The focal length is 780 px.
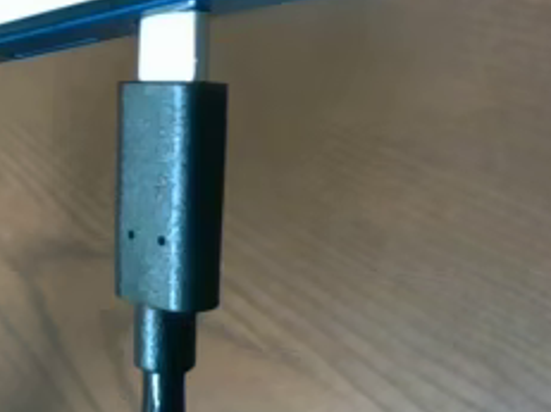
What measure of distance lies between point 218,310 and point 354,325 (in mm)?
72

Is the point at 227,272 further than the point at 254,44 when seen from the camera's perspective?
No

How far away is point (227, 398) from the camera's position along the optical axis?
1.166 feet

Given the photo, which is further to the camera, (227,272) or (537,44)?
(227,272)

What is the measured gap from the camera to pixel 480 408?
0.297 m

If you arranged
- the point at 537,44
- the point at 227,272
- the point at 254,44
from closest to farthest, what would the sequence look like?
the point at 537,44 → the point at 227,272 → the point at 254,44

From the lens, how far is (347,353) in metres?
0.331

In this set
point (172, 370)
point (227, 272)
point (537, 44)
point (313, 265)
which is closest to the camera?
point (172, 370)

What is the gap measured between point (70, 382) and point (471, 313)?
8.66 inches

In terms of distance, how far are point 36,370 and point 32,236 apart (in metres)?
0.084

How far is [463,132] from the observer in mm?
334

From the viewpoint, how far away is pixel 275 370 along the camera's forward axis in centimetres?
34.7

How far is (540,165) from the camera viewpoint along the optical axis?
0.314 m

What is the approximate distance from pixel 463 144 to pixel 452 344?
0.082 metres

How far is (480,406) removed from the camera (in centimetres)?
29.7

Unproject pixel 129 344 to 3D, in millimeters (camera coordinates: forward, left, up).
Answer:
(397, 77, -72)

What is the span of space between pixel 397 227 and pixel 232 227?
3.32 inches

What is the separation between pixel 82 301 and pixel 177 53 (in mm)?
360

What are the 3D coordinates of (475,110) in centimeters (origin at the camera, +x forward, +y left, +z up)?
(33.5, -7.9, 3.8)

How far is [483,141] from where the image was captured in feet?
1.079

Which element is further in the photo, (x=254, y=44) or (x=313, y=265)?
(x=254, y=44)

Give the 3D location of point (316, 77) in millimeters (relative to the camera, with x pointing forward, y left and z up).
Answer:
(383, -17, 61)

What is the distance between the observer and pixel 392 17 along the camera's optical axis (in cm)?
37.0
